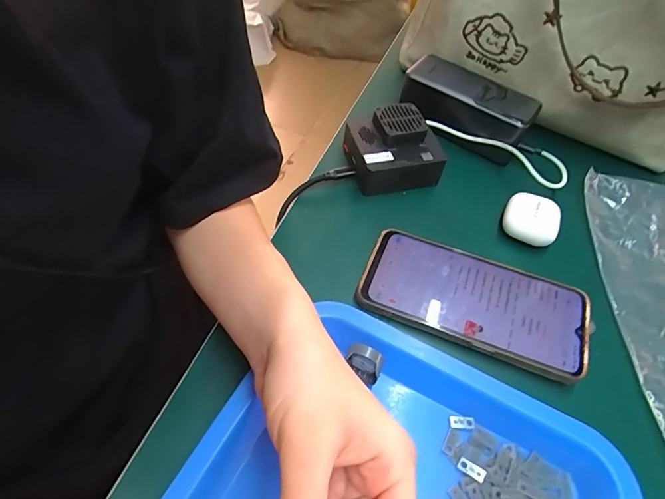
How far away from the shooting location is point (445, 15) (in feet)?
1.41

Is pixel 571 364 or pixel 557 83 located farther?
pixel 557 83

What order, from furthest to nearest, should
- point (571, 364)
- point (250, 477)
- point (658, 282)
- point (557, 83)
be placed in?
1. point (557, 83)
2. point (658, 282)
3. point (571, 364)
4. point (250, 477)

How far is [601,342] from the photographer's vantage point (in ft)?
1.05

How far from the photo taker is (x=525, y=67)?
0.42 metres

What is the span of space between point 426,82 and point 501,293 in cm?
22.3

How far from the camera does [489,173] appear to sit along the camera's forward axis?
0.42m

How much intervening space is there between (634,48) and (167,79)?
387 millimetres

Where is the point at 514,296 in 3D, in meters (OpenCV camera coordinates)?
(0.140, 0.036, 0.324)

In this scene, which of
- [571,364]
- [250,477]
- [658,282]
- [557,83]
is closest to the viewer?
[250,477]

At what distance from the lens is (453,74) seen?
0.44 metres

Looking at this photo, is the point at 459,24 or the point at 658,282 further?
the point at 459,24

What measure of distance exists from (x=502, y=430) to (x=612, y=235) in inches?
8.92

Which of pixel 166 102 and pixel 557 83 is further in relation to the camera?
pixel 557 83

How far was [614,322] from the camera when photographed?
329 mm

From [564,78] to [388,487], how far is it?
1.352 ft

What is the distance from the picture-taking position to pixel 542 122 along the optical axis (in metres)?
0.46

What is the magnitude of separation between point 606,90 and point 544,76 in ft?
0.18

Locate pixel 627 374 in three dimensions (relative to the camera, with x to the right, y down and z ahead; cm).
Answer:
(21.3, 9.0, 30.5)

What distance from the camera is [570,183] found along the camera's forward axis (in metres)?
0.40

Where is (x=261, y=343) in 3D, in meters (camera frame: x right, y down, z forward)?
(-0.037, 0.050, 0.222)

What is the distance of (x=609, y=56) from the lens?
15.86 inches

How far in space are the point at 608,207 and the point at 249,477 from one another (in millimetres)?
387
